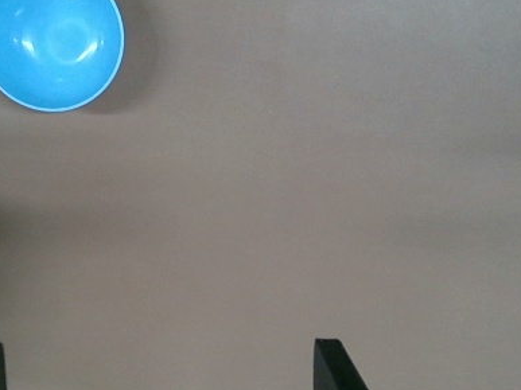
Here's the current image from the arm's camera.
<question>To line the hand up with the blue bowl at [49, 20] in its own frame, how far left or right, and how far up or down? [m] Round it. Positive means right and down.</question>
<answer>(-0.13, -0.16)</answer>
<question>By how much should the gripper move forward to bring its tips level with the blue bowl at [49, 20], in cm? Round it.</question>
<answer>36</answer>
